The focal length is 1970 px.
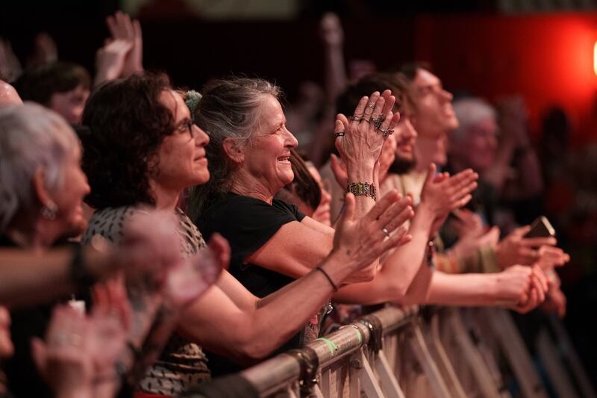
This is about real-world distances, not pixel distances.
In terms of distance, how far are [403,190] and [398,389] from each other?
1.22 meters

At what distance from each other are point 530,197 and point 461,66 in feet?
6.60

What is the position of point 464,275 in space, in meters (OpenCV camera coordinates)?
(0.60, 0.28, 7.04)

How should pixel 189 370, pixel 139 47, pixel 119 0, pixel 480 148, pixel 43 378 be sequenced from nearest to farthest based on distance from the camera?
pixel 43 378 → pixel 189 370 → pixel 139 47 → pixel 480 148 → pixel 119 0

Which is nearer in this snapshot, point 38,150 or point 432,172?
point 38,150

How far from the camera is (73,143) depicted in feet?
11.7

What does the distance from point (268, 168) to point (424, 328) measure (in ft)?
7.25

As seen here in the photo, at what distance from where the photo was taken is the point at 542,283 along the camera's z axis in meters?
7.45

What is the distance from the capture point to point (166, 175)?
4590mm

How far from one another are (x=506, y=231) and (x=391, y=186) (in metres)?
3.46

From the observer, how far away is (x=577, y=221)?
1126 centimetres

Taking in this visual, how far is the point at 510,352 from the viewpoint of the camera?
8.87 metres

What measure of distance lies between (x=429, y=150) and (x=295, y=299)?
3.54 metres

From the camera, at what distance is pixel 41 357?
3.19 m

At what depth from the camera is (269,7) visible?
17998mm

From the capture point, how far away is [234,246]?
5021 millimetres

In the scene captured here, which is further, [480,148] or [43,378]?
[480,148]

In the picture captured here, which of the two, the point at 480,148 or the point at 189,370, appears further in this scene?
the point at 480,148

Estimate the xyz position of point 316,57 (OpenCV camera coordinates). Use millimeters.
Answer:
(131, -1019, 14132)

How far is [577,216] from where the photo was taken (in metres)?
11.3

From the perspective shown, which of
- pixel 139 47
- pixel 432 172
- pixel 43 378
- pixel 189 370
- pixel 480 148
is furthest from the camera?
pixel 480 148

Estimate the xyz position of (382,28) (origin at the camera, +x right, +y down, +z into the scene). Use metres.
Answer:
(0.58, -1.17, 13.47)

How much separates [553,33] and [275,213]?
907 centimetres
